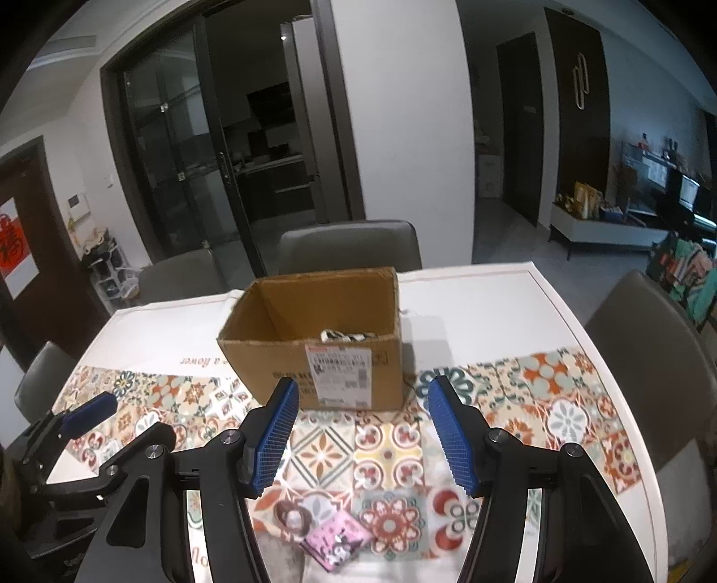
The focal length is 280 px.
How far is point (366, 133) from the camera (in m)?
1.101
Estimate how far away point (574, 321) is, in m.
0.432
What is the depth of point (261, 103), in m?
2.509
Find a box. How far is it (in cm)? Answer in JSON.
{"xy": [280, 326], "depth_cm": 47.9}
